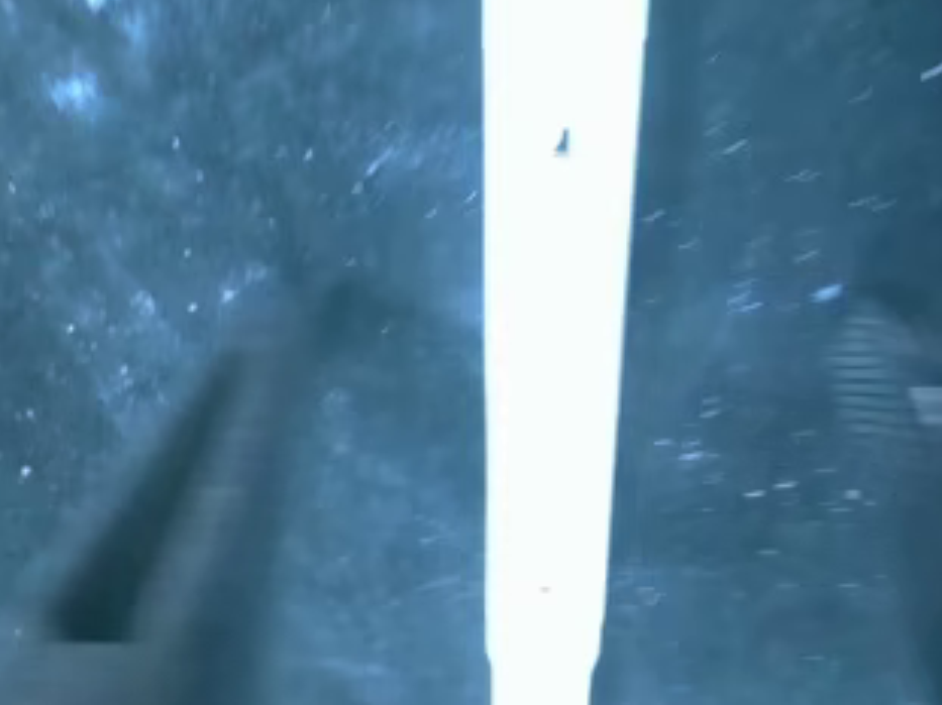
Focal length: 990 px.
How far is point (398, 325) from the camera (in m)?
0.125
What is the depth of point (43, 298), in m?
0.125
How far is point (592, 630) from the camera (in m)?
0.149
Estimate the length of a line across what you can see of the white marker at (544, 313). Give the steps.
Physical span ≈ 1.7 cm
Opposite edges: (486, 313), (622, 313)
Span in pixels = 622 - 486 = 136 px
